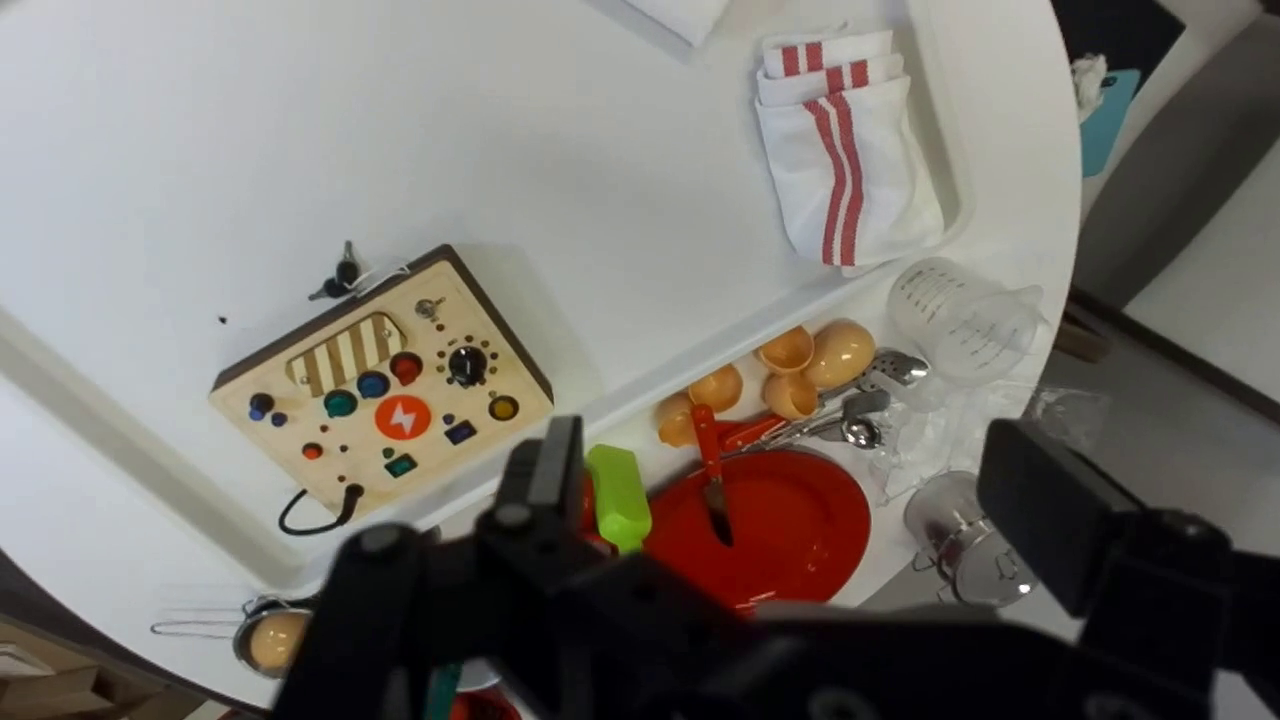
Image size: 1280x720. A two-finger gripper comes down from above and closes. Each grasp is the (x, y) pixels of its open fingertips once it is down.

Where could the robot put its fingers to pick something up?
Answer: [[689, 463], [731, 447]]

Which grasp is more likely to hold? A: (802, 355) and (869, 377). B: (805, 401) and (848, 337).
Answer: A

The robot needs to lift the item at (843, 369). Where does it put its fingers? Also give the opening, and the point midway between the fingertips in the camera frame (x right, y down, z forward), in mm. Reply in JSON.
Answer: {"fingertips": [[809, 346], [842, 392]], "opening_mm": 67, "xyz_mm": [156, 8, 617]}

